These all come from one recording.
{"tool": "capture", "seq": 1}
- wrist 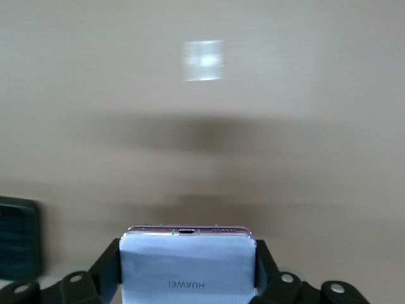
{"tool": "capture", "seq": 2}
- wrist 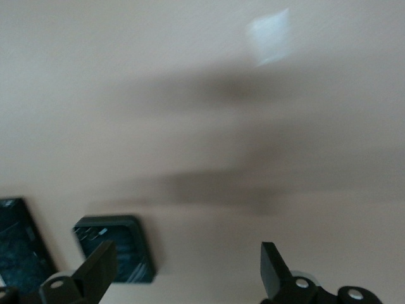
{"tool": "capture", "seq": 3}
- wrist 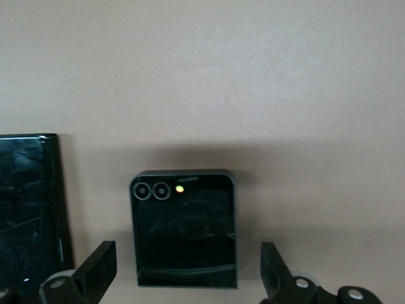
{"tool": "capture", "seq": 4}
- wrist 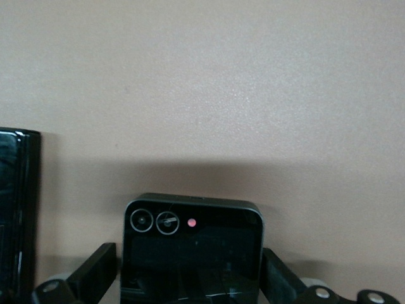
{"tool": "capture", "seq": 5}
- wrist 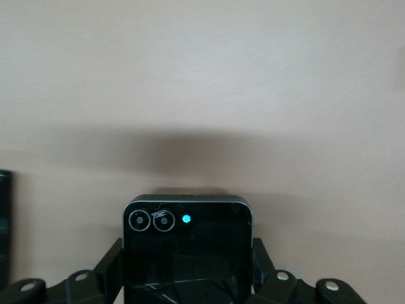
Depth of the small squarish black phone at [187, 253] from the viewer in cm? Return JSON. {"answer_cm": 13.2}
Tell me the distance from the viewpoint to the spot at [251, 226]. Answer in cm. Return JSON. {"answer_cm": 13.3}
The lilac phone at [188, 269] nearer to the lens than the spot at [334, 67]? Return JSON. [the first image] {"answer": true}
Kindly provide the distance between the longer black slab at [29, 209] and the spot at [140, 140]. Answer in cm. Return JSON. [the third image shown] {"answer_cm": 9.8}
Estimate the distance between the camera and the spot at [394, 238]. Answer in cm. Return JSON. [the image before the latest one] {"answer_cm": 13.1}
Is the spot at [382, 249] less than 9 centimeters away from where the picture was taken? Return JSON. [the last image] {"answer": false}
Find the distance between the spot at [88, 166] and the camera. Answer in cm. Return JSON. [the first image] {"answer_cm": 22.3}
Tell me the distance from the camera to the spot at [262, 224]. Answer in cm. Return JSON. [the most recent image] {"answer_cm": 18.3}
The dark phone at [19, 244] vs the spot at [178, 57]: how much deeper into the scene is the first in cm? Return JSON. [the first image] {"answer_cm": 4.4}
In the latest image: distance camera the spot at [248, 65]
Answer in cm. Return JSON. {"answer_cm": 16.3}
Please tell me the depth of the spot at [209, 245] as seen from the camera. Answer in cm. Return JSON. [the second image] {"answer_cm": 25.6}
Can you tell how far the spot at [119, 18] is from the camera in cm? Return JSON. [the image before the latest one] {"answer_cm": 13.2}
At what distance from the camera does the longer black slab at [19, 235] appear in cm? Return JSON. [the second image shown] {"answer_cm": 27.5}
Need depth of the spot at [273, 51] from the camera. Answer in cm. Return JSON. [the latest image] {"answer_cm": 16.1}
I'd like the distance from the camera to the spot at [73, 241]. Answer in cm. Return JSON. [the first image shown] {"answer_cm": 24.4}
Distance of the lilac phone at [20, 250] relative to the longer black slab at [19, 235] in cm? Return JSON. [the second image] {"answer_cm": 2.2}
